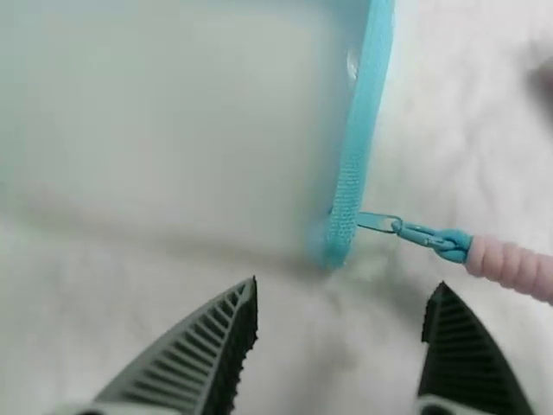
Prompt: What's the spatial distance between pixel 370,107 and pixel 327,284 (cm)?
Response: 7.7 centimeters

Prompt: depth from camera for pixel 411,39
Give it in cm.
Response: The camera is 17.1 centimeters from pixel 411,39.

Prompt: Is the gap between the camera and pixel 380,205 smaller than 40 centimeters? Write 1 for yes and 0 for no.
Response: 1

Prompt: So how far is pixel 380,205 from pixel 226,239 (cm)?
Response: It's about 6.7 centimeters.

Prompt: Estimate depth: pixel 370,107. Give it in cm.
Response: Maybe 16.5 centimeters.

